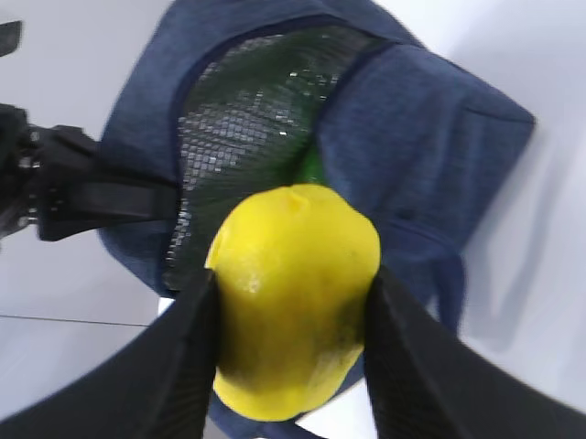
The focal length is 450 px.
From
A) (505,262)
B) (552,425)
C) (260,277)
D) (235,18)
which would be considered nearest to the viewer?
(552,425)

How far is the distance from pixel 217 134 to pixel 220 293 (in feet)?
0.468

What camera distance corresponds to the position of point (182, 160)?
23.6cm

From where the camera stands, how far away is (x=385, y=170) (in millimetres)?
243

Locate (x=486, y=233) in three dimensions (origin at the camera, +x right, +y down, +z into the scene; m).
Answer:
(0.134, 0.022, 0.315)

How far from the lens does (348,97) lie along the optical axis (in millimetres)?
236

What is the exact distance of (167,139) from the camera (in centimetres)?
23.1

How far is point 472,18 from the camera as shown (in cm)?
35.9

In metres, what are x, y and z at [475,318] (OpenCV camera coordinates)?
(0.123, 0.079, 0.308)

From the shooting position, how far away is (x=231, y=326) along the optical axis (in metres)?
0.107

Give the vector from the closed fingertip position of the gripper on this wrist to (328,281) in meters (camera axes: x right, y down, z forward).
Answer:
(0.009, -0.007, -0.016)

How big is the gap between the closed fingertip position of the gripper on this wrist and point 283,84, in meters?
0.143

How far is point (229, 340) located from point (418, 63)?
0.644 ft

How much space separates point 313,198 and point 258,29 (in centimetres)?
13.1

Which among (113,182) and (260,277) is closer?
(260,277)

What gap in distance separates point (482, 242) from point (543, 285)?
50 millimetres

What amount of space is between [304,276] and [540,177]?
0.249 meters

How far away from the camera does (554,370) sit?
26.2 cm

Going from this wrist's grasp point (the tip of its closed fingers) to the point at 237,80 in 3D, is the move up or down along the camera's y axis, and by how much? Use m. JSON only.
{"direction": "up", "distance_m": 0.088}

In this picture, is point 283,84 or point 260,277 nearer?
point 260,277

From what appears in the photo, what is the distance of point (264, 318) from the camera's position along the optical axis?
0.341 feet

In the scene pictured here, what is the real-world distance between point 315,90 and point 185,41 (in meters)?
0.069

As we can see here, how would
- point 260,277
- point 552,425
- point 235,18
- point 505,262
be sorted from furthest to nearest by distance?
point 505,262 > point 235,18 > point 260,277 > point 552,425

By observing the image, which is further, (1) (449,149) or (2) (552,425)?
(1) (449,149)

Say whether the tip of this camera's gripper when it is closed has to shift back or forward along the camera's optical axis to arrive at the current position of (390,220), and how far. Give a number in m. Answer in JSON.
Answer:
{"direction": "forward", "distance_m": 0.125}

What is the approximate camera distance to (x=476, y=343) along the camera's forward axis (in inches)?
11.95

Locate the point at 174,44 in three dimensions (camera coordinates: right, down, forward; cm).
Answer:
(-5.9, -7.8, 22.2)
